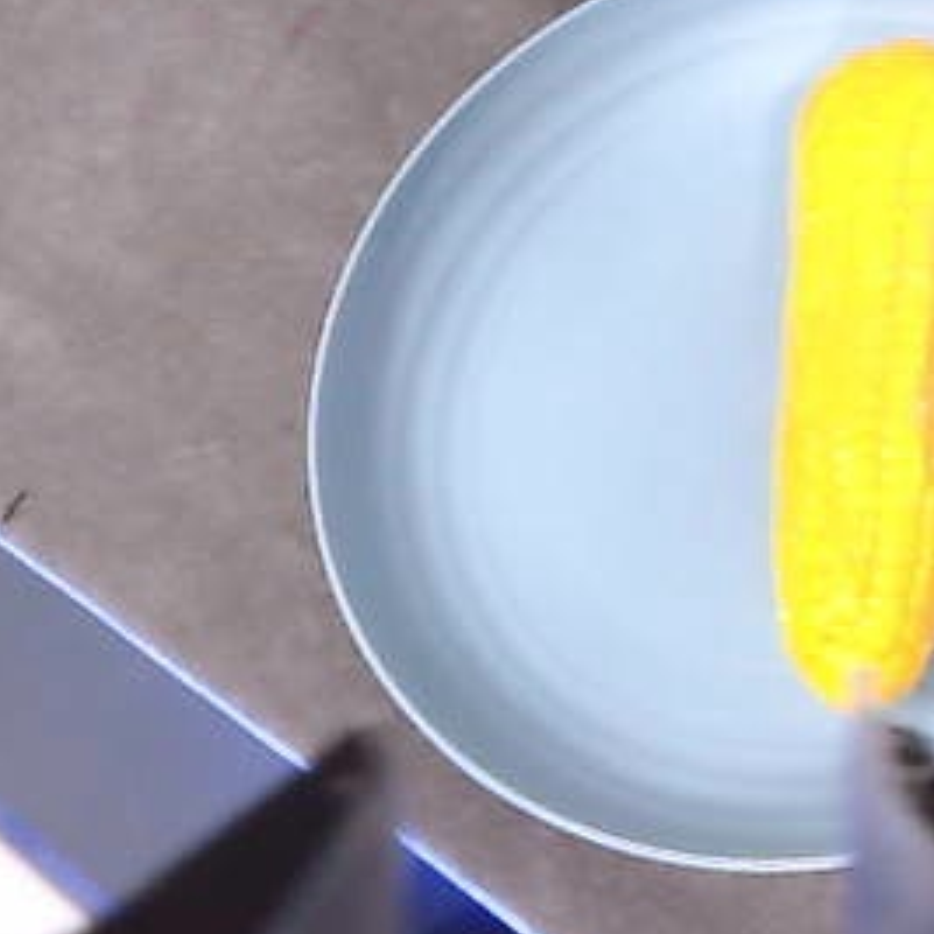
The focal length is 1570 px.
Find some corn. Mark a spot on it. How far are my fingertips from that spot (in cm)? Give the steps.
Where the fingertips would meet: pixel (628, 757), depth ≈ 13.4 cm
Corn: pixel (900, 127), depth ≈ 29.9 cm
Forward = object depth - fingertip depth = 29.9 - 13.4 = 16.5 cm
Right of the fingertips ≈ 5.1 cm
Down from the fingertips ≈ -8.8 cm
Distance = √(forward² + right² + down²) = √(16.5² + 5.1² + (-8.8)²) = 19.4 cm
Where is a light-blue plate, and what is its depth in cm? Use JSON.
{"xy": [550, 337], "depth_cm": 34.8}
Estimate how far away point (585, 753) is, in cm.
30.3
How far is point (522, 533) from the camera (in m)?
0.331
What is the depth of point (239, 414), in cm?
36.9
